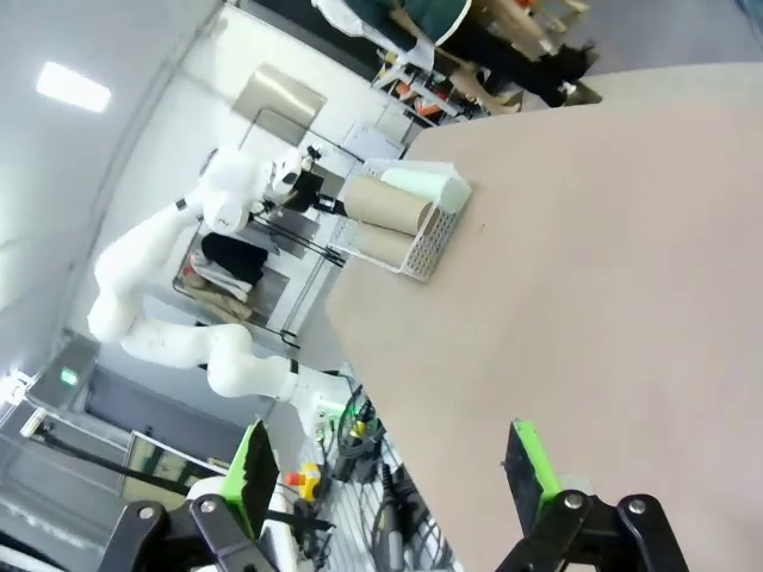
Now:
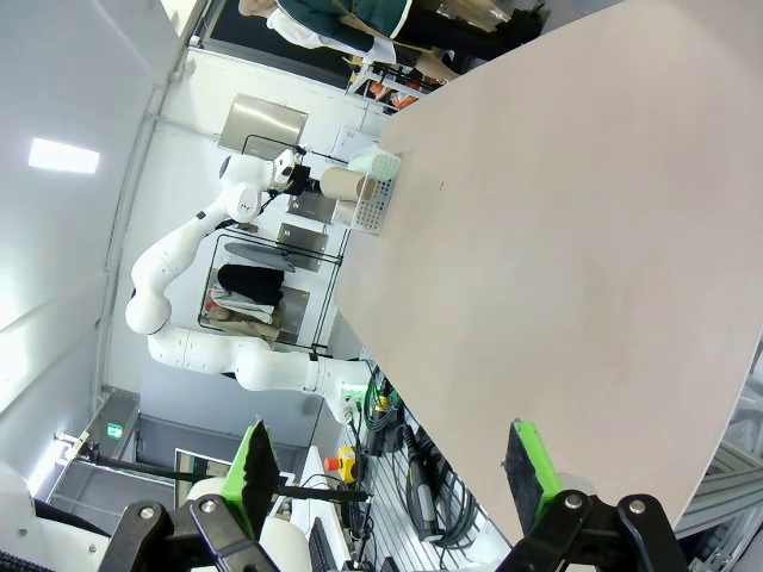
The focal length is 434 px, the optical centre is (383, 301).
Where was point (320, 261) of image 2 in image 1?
[306, 249]
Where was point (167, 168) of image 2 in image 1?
[174, 122]
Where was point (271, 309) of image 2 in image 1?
[248, 287]
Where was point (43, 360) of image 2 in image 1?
[9, 295]
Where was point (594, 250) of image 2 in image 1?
[667, 368]
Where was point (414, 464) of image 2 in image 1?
[388, 508]
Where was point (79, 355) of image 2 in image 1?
[47, 295]
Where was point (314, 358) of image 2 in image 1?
[293, 368]
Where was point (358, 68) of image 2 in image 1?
[389, 65]
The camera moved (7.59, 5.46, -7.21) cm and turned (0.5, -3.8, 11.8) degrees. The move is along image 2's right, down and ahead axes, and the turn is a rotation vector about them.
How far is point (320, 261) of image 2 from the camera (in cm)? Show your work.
Same point in image 1: (306, 249)
Lens distortion: small
With the camera's turn undone = (306, 249) rotated by (-0.5, 3.8, -11.8) degrees = (327, 267)
Shift in x = 327 − 320 = 7 px, too small to triangulate
Estimated depth ≈ 450.3 cm
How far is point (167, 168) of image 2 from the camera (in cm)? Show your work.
Same point in image 1: (174, 122)
Lens distortion: too large to triangulate
Estimated depth ≈ 380.1 cm
